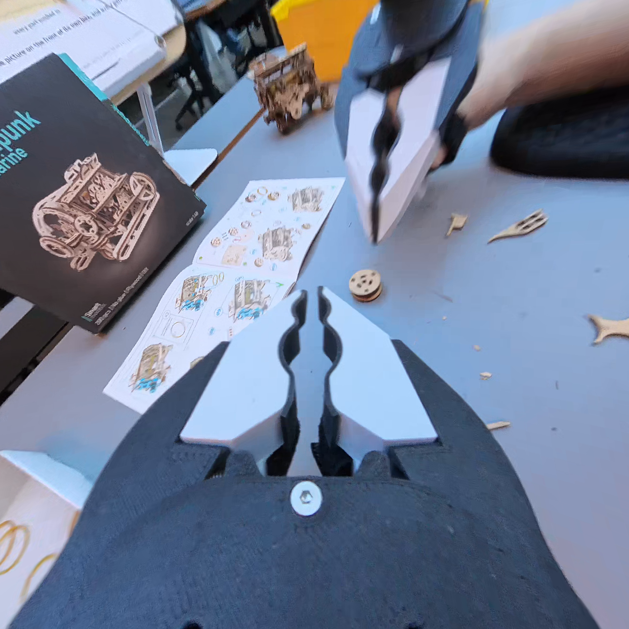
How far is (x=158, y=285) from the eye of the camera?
12.18 inches

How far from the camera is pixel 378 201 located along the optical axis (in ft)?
0.545

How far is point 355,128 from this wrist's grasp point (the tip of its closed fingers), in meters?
0.121

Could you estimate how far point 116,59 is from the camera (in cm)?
29.9

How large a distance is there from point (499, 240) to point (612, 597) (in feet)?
0.683

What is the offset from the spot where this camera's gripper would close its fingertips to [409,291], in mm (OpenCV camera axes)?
(77, -5, 61)

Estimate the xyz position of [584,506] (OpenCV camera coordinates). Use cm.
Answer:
(13.1, 9.3, 12.7)

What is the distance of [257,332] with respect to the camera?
100mm

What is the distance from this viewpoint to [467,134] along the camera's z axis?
0.289m

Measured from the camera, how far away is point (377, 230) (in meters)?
0.174

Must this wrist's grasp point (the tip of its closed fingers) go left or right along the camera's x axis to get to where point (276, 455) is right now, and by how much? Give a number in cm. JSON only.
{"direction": "left", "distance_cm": 2.5}

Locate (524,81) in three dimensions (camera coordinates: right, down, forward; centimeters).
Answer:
(16.5, -18.3, 20.7)

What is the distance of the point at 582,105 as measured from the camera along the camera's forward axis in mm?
235

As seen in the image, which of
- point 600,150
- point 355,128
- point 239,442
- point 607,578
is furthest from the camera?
point 600,150

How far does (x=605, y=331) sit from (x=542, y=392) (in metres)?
0.055

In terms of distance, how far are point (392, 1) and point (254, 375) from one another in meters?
0.250

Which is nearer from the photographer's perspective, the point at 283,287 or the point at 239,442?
the point at 239,442

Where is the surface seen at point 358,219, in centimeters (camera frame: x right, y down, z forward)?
(4.6, -9.8, 27.3)

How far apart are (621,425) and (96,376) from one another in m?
0.398

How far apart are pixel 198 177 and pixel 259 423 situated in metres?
0.461

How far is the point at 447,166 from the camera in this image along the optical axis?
27.5cm

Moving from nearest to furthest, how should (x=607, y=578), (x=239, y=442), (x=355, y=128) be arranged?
1. (x=239, y=442)
2. (x=607, y=578)
3. (x=355, y=128)

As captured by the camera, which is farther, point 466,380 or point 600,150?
point 600,150

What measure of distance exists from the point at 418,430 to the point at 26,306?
20.76 inches

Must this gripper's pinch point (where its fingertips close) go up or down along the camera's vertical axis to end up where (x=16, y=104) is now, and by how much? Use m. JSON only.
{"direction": "up", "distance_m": 0.159}

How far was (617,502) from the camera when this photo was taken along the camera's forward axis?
0.125 meters

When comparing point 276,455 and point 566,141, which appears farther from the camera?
point 566,141
